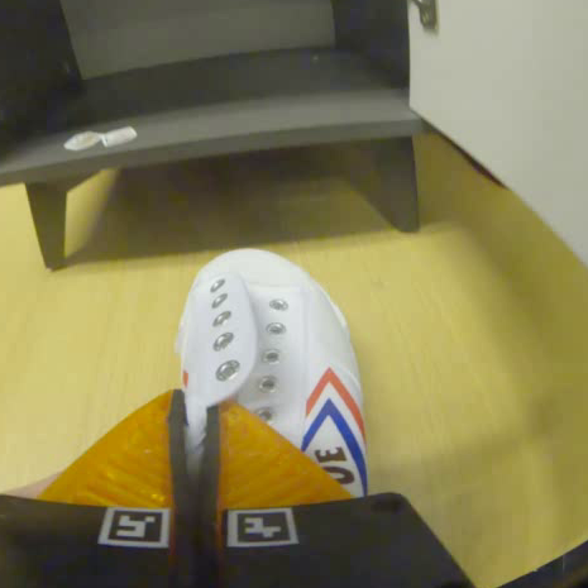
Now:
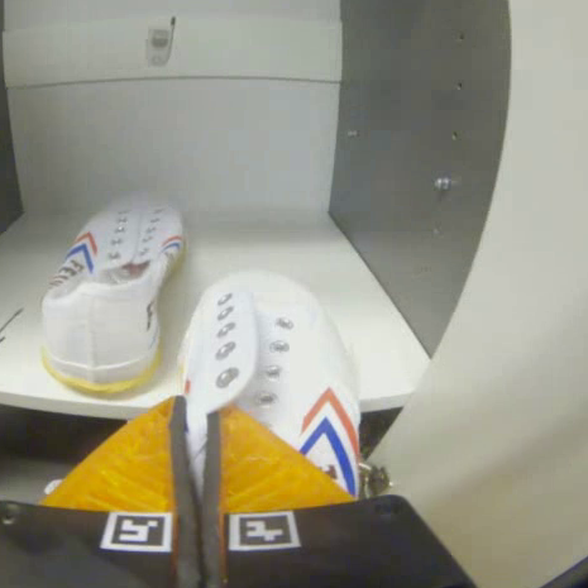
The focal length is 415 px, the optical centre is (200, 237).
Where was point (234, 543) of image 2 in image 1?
on the gripper
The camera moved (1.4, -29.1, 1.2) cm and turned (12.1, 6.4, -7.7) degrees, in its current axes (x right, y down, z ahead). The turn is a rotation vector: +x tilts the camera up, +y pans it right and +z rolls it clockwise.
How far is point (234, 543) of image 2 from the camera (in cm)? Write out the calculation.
Match in image 1: it moves with the camera, so can't triangulate
Depth by eye ≈ 5.7 cm
